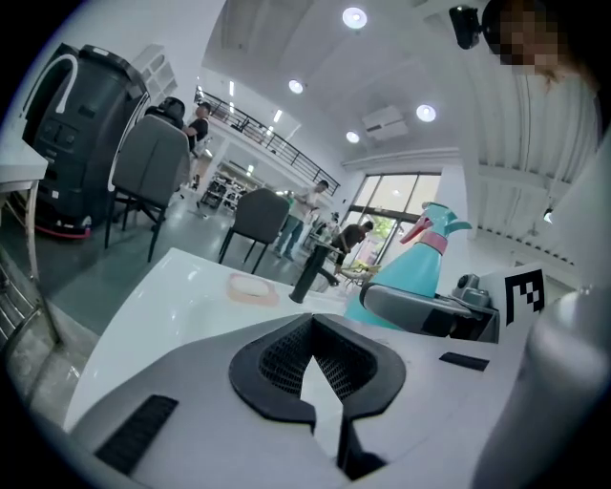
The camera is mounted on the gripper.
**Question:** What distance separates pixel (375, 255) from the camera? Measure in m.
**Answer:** roughly 4.508 m

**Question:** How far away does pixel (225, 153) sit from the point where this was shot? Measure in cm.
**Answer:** roughly 452.4 cm

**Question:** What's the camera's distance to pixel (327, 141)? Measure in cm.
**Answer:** roughly 566.9 cm

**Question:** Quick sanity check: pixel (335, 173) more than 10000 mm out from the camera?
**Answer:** no

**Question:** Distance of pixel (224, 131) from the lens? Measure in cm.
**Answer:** roughly 389.5 cm

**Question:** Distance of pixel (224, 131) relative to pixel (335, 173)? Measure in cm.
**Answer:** roughly 493.8 cm

